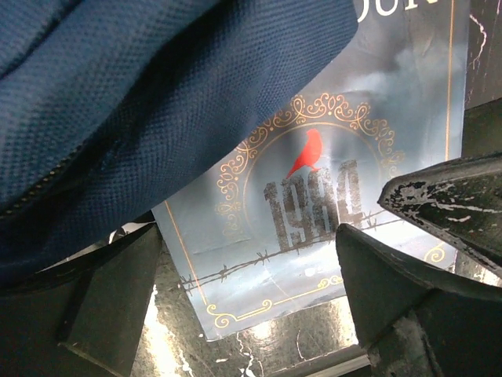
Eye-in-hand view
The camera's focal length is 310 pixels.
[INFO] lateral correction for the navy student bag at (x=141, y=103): left
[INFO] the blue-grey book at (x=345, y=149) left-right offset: right: 1.8 in
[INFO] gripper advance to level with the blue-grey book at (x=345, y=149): 0.9 in
